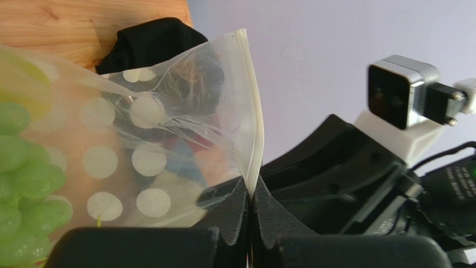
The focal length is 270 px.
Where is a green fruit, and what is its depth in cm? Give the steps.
Position in the image: (3, 149)
Edges: (3, 135), (3, 171)
Span in pixels = 171 - 135 = 36 px
True span ≈ 1.9 cm
Depth = focal length * true span / span in pixels = 270 * 1.9 / 36 = 14.2 cm
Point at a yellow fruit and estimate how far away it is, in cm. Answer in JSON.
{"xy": [14, 81], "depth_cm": 17.0}
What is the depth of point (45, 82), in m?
0.185
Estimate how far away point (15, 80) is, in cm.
17.1
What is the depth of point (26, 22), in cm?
26.6
